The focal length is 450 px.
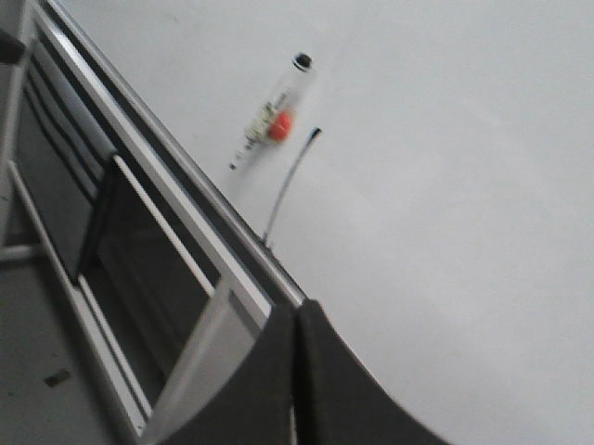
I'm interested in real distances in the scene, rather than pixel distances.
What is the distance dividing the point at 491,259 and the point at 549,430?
110 millimetres

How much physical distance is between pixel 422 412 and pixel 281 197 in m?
0.214

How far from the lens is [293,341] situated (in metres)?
0.092

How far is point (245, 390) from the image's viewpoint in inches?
2.94

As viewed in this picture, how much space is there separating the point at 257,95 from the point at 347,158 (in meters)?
0.125

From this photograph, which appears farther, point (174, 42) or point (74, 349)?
point (74, 349)

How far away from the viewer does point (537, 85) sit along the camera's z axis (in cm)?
26.9

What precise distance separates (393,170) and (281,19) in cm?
17.7

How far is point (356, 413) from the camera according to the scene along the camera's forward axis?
2.69 inches

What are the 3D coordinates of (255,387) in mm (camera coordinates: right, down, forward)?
(-7, 29, 75)

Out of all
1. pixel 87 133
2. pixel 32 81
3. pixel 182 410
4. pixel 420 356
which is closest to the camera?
pixel 420 356

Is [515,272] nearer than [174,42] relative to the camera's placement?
Yes

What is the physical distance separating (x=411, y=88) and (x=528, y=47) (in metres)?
0.078

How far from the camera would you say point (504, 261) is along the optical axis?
29.2cm

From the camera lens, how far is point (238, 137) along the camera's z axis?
46.2 cm

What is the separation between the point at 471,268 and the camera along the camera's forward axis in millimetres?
307

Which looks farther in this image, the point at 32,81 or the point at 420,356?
the point at 32,81

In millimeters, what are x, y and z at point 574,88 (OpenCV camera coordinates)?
(153, -70, 256)

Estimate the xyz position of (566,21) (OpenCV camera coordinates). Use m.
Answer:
(0.149, -0.107, 0.256)

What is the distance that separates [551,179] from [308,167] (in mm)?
193

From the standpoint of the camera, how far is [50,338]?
116.9 cm

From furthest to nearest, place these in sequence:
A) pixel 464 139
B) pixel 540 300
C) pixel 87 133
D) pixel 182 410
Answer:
pixel 87 133 > pixel 182 410 > pixel 464 139 > pixel 540 300

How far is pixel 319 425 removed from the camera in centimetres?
6.6
